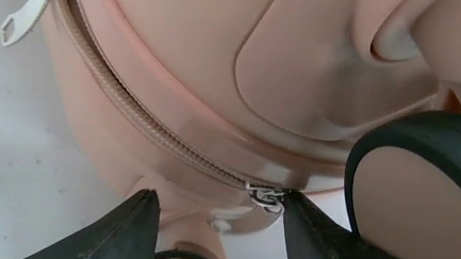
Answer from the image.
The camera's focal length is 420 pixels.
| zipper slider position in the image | (266, 198) |
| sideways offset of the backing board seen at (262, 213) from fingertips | Not in the image. |
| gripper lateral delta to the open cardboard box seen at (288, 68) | No open cardboard box visible. |
